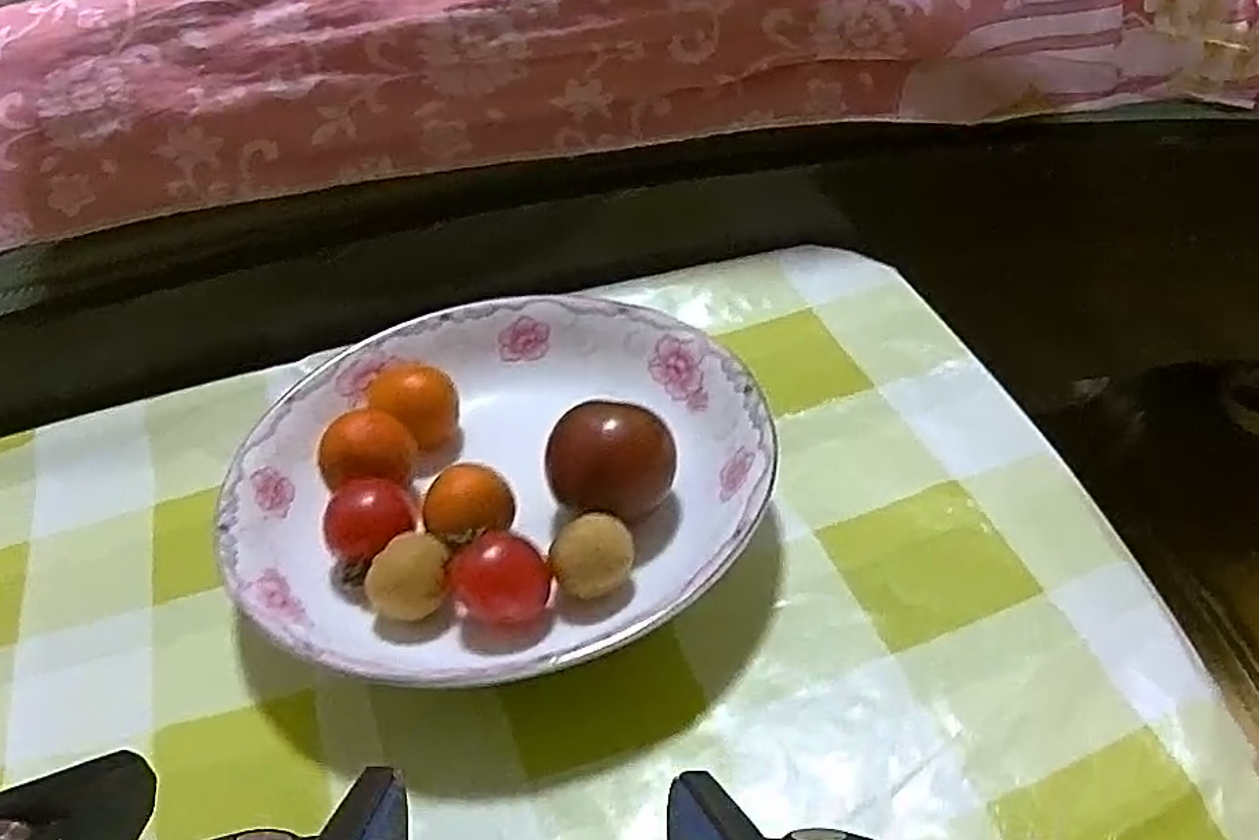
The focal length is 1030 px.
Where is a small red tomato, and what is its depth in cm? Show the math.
Pixel: (504, 577)
Edges: (451, 562), (548, 594)
Apparent size = √((548 − 451)² + (594 − 562)²) = 102 px
True size ≈ 2.9 cm
Depth = focal length × true size / apparent size = 1030 × 2.9 / 102 = 29.3 cm
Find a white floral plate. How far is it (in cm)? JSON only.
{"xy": [519, 360], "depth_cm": 38.5}
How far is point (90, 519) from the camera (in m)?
0.380
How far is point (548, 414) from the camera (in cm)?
37.3
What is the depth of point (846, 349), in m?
0.383
